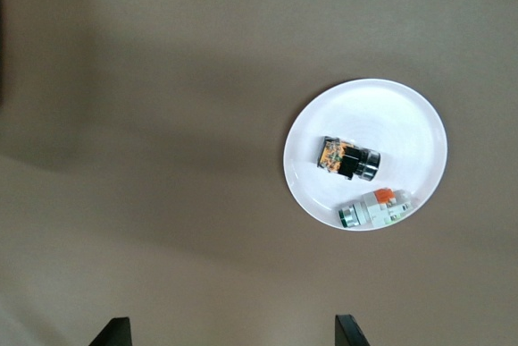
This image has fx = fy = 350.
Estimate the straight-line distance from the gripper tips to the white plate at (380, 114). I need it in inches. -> ~12.3 in.
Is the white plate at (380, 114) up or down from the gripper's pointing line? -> Up.
